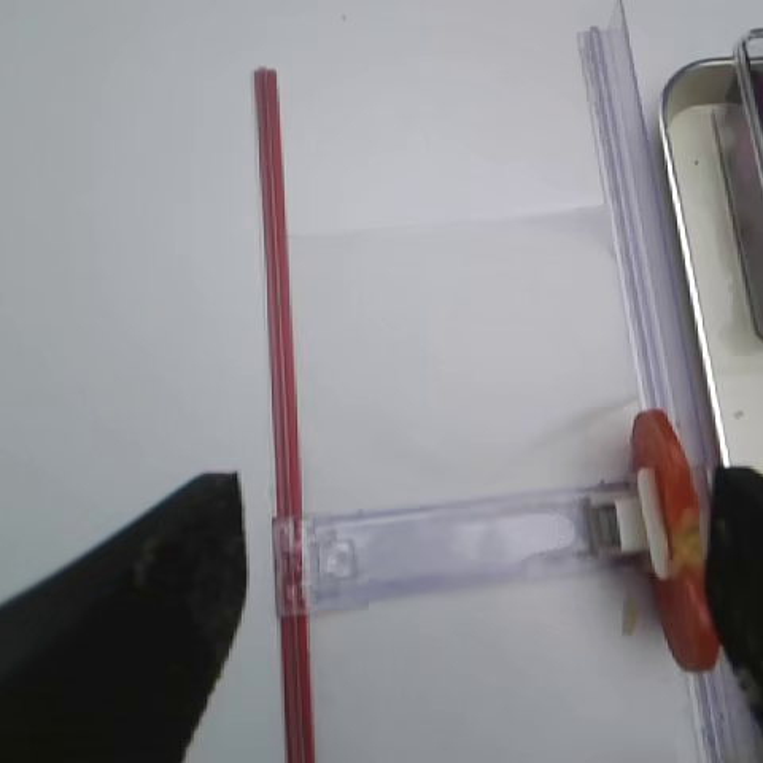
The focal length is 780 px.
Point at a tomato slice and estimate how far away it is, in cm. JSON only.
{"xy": [681, 596], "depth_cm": 28.3}
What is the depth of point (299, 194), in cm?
36.7
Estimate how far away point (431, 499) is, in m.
0.337
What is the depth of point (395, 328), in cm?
35.4
